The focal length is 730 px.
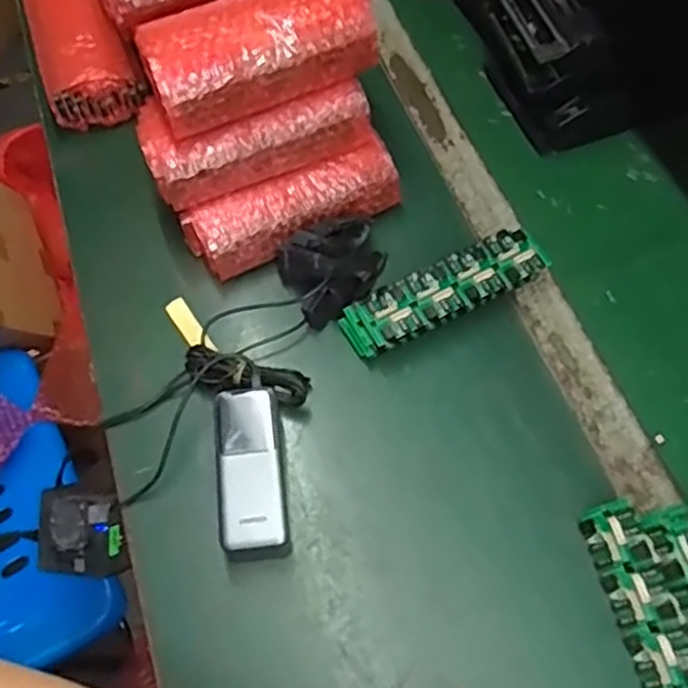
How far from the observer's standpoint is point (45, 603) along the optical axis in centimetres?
89.3

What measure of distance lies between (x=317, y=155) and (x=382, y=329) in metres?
0.18

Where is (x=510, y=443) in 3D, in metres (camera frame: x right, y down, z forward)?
(0.142, 0.085, 0.648)

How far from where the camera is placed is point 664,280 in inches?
28.93

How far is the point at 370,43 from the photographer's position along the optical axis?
64.5 centimetres

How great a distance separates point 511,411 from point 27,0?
27.59 inches

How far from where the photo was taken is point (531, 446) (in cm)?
64.6

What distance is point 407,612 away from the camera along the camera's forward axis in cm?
60.1

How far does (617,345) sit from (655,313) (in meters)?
0.05

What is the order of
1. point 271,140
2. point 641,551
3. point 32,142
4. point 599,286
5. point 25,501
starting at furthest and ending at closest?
point 32,142
point 25,501
point 599,286
point 271,140
point 641,551

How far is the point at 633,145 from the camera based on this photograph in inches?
31.59

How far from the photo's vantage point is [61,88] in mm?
751

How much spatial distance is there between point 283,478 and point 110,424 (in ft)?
0.60

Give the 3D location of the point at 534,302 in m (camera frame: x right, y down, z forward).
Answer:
(0.181, -0.040, 0.707)

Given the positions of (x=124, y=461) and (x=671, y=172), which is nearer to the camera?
(x=124, y=461)

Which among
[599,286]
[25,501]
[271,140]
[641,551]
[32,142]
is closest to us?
[641,551]

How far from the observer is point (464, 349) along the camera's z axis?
2.269 ft

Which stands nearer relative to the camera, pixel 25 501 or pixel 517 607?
pixel 517 607

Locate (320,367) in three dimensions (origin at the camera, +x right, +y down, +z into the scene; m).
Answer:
(-0.022, 0.021, 0.693)

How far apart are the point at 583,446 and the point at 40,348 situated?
0.78 meters

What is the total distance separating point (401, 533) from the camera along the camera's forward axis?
2.036ft

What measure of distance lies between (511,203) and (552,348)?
0.570ft
